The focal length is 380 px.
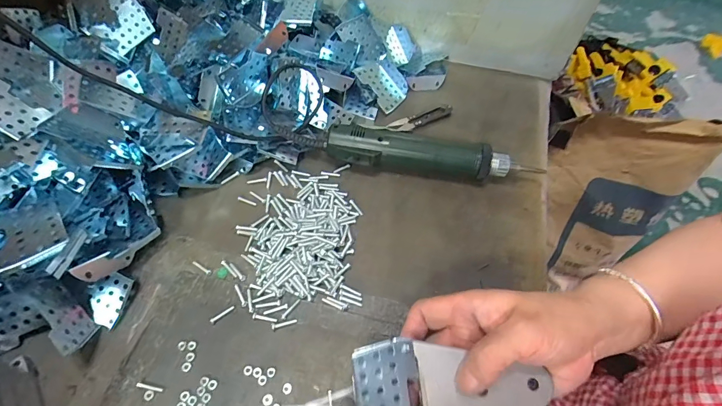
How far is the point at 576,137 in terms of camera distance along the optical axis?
0.702 meters

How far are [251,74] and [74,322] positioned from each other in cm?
30.2

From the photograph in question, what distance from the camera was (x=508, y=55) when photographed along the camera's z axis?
0.548m

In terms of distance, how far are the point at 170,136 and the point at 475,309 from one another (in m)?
0.332

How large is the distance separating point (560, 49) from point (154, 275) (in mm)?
578

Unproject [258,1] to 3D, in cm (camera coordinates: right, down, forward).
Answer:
(-13.8, -27.1, 50.3)

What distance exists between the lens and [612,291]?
28.7cm

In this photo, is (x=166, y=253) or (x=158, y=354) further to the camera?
(x=166, y=253)

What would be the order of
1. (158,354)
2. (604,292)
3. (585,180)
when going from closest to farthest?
(604,292), (158,354), (585,180)

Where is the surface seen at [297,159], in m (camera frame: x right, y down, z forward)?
(-0.076, -0.052, 0.444)

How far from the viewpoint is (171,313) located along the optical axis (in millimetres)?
337

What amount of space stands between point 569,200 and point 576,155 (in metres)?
0.116

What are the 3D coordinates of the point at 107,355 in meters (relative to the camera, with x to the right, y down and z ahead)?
(-0.216, 0.130, 0.320)

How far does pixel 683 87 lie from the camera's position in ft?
6.026

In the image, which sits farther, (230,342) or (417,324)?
(230,342)

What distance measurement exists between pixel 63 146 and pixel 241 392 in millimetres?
271

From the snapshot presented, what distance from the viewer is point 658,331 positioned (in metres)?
0.285

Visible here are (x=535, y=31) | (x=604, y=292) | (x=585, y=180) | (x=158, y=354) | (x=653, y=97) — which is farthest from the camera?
(x=653, y=97)

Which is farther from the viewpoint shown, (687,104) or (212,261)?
(687,104)

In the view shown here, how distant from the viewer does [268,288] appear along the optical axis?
0.352 meters

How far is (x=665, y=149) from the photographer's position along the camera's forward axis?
0.660 metres

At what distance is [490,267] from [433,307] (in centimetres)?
11.7

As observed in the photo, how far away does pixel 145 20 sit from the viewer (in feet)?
1.571
